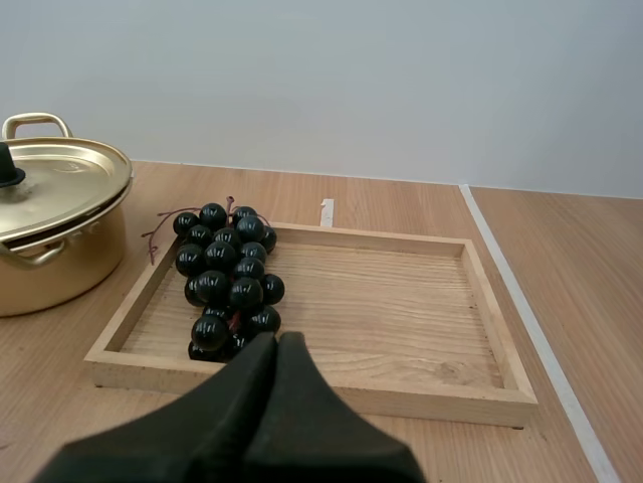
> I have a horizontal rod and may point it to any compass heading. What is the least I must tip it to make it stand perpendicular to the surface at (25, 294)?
about 11°
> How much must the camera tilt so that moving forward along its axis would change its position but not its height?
about 36°
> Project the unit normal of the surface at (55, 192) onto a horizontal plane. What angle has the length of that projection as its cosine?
about 84°
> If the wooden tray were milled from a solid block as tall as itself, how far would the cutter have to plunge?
about 0.016 metres
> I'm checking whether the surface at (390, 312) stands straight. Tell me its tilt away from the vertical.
about 90°
